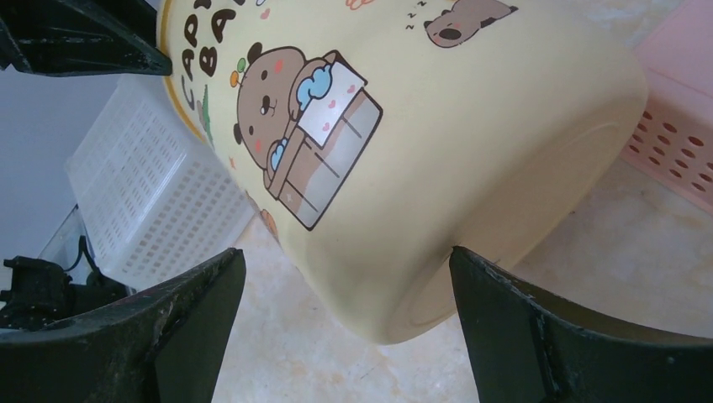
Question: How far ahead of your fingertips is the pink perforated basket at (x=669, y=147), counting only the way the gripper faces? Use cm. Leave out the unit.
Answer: 8.7

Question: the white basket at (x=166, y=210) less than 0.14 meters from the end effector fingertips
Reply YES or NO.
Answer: NO.

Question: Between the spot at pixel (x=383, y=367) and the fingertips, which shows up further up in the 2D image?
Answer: The fingertips.

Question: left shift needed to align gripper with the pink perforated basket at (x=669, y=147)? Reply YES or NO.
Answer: NO.

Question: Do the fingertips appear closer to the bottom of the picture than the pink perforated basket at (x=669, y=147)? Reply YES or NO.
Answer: YES.

